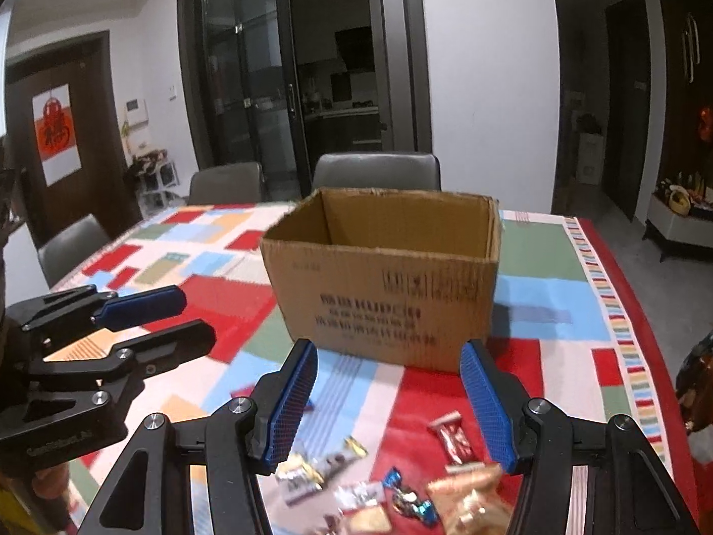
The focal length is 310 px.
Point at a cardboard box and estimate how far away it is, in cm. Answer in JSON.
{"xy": [385, 276], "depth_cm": 26.8}
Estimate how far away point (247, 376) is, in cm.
33.2
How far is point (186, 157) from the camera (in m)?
1.778
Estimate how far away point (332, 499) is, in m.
0.208
